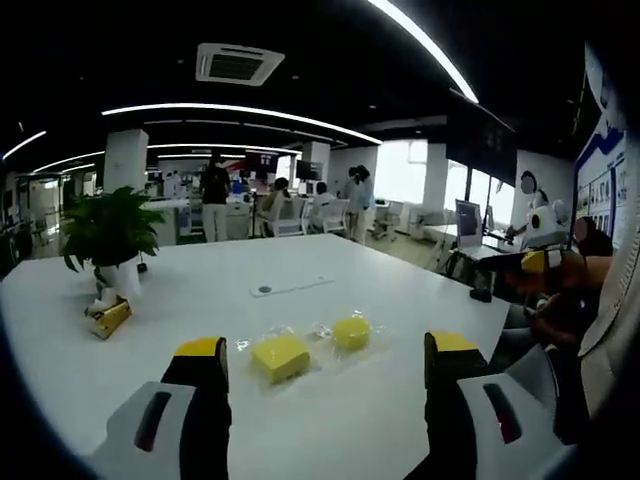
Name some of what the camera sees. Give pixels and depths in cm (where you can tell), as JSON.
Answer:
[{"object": "white table", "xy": [400, 290], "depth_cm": 69.6}, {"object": "potted plant", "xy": [110, 235]}, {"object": "square yellow block", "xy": [280, 356], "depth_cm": 32.4}, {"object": "round yellow block", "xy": [351, 332], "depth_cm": 41.5}, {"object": "small yellow packet", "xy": [108, 318]}]

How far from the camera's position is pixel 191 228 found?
275.9cm

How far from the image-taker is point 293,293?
63.1 cm

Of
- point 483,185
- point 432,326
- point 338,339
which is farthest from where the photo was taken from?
point 483,185

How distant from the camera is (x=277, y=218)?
8.833ft

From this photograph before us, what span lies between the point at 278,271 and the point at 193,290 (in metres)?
0.33

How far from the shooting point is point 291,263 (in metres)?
0.88

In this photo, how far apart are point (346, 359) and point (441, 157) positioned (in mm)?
5541

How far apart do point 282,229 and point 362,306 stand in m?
2.33

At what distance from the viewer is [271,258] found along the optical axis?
35.80 inches

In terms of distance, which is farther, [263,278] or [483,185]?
[483,185]

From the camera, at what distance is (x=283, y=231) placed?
2.82 meters

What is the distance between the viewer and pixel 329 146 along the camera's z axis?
6595 millimetres

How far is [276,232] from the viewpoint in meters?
2.73

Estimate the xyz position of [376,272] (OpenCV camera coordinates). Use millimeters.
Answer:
(216, 133, 851)

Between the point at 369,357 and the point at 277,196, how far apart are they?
2572 millimetres

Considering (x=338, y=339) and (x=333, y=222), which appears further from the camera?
(x=333, y=222)

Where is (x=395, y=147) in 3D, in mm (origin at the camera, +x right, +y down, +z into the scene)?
(2066, -2683, 5480)
